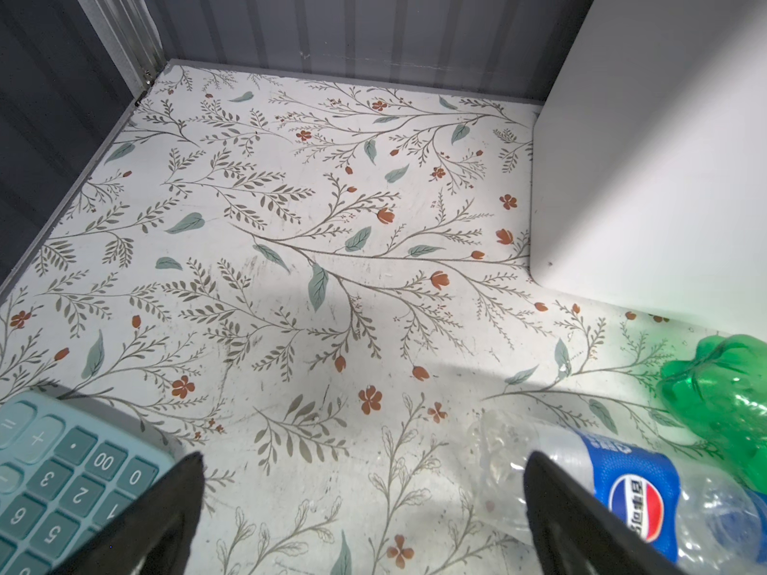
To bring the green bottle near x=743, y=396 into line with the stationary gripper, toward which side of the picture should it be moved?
left
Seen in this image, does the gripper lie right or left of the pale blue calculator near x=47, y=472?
right
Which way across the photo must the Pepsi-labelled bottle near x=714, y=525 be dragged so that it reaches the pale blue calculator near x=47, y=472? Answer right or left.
left
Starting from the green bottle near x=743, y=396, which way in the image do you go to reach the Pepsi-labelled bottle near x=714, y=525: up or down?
down
